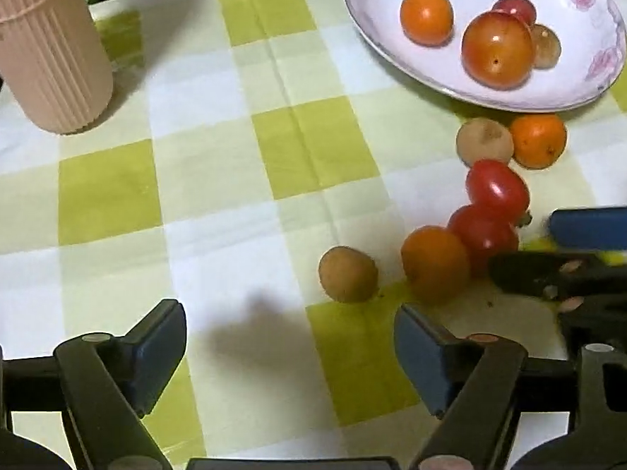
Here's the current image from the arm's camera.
> Is the red tomato at pixel (x=497, y=187) sitting left or right of the brown fruit at pixel (x=348, y=273) in the photo?
right
> Which is it in the photo: is the brown fruit at pixel (x=348, y=273) up or down from the red tomato at pixel (x=497, y=187)?
down
> Would a finger opening of 2.5 inches be too small for the brown fruit at pixel (x=348, y=273)?
no
